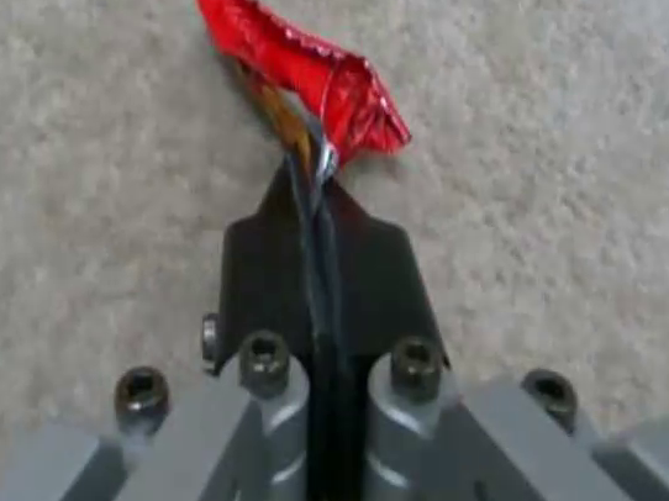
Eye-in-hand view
1. the point at x=426, y=370 vs the crumpled red wrapper at x=298, y=68, which is further away
(A) the point at x=426, y=370 (B) the crumpled red wrapper at x=298, y=68
B
2. the point at x=370, y=380 vs the point at x=416, y=62, which is further away
(A) the point at x=370, y=380 (B) the point at x=416, y=62
B
3. the point at x=328, y=209 vs the point at x=575, y=295, which is further away
(A) the point at x=575, y=295 (B) the point at x=328, y=209
A
4. Not the pixel distance, the real one: how far is the crumpled red wrapper at x=298, y=68 from the point at x=370, y=380?
(A) 11.6 cm (B) 3.0 cm (C) 5.9 cm
C
